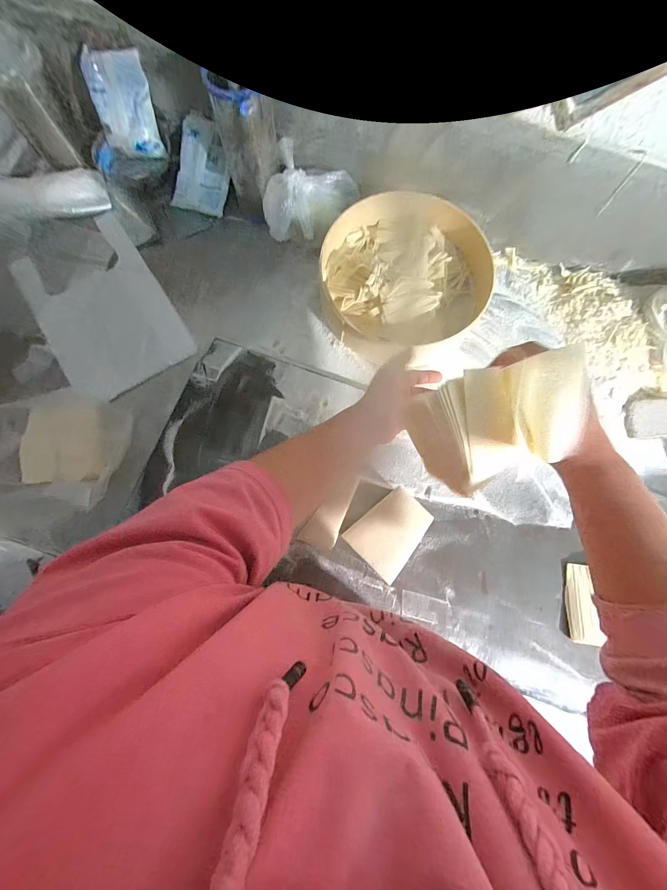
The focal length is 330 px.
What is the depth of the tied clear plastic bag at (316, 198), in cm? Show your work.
Opposite edges: (278, 144), (358, 193)
Physical span ≈ 16.7 cm
Apparent span = √((358 - 278)² + (193 - 144)²) = 94 px
Depth = focal length × physical span / apparent span = 330 × 16.7 / 94 = 58.6 cm
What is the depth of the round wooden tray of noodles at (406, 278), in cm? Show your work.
Opposite edges: (319, 269), (494, 269)
Physical span ≈ 30.5 cm
Apparent span = 494 - 319 = 175 px
Depth = focal length × physical span / apparent span = 330 × 30.5 / 175 = 57.5 cm
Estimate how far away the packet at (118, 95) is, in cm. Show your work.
Opposite edges: (84, 45), (165, 158)
Physical span ≈ 23.5 cm
Apparent span = √((165 - 84)² + (158 - 45)²) = 139 px
Depth = focal length × physical span / apparent span = 330 × 23.5 / 139 = 55.8 cm
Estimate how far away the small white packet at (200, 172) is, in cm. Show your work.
Opposite edges: (210, 120), (197, 213)
Physical span ≈ 17.6 cm
Apparent span = √((210 - 197)² + (213 - 120)²) = 94 px
Depth = focal length × physical span / apparent span = 330 × 17.6 / 94 = 61.8 cm
